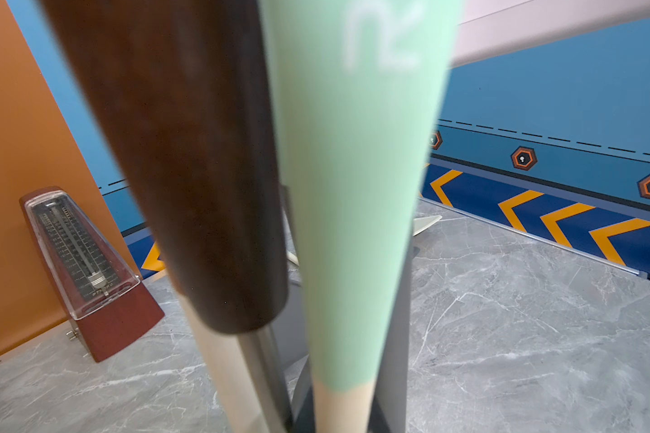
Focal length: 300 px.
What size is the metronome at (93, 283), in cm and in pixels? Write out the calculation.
Actual size ≈ 20.7 cm
Edges: (33, 192), (132, 342)
Apparent size = sqrt((132 - 33)^2 + (342 - 192)^2) = 180 px
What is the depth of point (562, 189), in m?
0.575
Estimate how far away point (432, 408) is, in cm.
33.3
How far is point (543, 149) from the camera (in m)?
0.573
